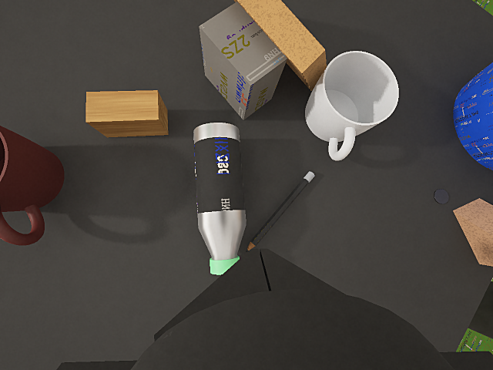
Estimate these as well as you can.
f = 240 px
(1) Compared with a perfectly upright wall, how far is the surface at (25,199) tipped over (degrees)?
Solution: 4°.
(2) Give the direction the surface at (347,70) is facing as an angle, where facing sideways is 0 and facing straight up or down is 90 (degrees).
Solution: 3°.
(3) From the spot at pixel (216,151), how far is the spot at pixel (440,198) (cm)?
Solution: 29 centimetres.
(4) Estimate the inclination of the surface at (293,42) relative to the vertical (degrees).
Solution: 57°.
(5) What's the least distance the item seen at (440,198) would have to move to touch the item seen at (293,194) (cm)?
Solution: 16 centimetres.
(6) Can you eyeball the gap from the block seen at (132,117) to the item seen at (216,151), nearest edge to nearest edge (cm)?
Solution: 3 centimetres.
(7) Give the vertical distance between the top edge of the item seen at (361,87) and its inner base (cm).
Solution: 6 centimetres.
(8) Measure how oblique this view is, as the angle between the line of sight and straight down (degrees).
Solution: 10°.
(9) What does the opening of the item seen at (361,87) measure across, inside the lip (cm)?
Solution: 8 centimetres.
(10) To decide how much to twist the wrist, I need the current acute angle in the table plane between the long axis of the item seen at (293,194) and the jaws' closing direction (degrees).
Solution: 48°.
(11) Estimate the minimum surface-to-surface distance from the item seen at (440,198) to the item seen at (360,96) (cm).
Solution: 13 centimetres.
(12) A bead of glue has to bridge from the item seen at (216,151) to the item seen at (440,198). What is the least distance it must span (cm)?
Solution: 24 centimetres.
